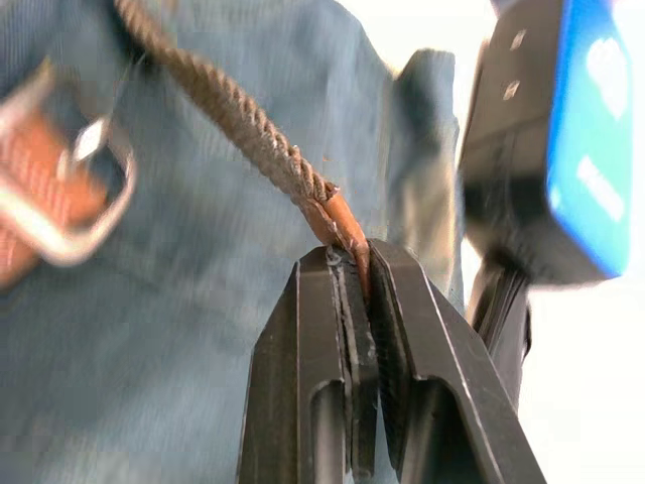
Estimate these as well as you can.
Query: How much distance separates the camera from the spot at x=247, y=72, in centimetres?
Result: 18.7 cm
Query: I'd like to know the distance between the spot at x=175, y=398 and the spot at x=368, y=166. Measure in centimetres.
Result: 17.1 cm
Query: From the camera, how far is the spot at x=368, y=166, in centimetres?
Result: 25.2 cm
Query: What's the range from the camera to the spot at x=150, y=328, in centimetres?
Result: 14.0 cm
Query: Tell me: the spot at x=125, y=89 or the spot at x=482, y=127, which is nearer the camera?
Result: The spot at x=125, y=89
